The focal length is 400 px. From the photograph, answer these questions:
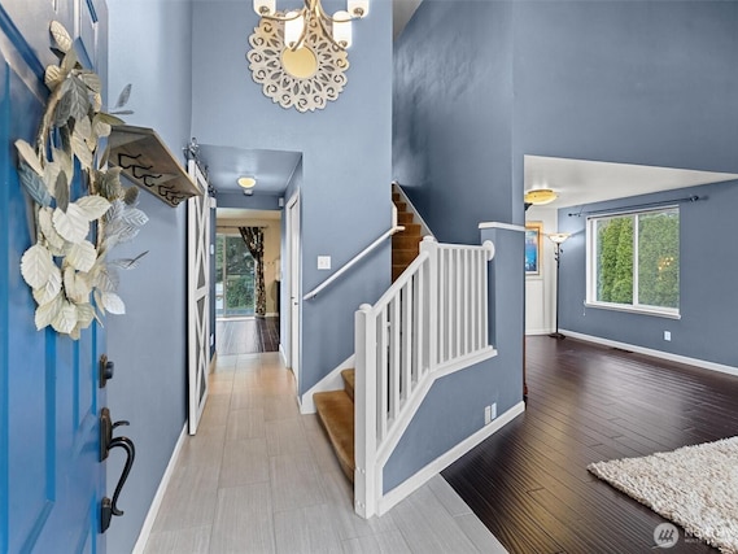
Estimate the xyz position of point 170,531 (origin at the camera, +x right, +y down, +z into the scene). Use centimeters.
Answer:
(-101, 129, 198)

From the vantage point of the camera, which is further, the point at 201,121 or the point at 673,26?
the point at 673,26

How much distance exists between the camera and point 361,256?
11.8 feet

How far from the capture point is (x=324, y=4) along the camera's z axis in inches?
140

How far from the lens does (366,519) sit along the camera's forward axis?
2.07 m

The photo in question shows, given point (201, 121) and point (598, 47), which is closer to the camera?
point (201, 121)

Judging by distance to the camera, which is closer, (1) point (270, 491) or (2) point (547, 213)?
(1) point (270, 491)

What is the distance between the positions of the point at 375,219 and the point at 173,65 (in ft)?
6.54

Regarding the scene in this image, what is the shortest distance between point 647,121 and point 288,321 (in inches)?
180

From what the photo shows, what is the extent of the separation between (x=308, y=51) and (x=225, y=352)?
14.1 feet

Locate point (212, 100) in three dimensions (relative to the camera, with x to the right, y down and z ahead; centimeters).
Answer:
(-134, -150, 334)

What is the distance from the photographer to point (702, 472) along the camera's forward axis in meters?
2.48

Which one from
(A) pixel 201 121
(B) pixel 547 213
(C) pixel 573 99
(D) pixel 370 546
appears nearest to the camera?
(D) pixel 370 546

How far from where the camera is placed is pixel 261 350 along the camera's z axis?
606cm

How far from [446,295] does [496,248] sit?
71cm

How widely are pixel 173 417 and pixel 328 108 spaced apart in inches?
111

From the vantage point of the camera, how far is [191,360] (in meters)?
3.11

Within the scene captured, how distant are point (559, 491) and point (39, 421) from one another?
2597 millimetres

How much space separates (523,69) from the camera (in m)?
3.70

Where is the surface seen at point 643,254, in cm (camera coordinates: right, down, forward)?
(418, -34, 614)

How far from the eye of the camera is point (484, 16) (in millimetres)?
3976

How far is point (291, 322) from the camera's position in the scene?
15.5 ft

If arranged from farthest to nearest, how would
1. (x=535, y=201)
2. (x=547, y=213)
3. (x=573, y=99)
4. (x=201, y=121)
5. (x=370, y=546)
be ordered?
1. (x=547, y=213)
2. (x=535, y=201)
3. (x=573, y=99)
4. (x=201, y=121)
5. (x=370, y=546)
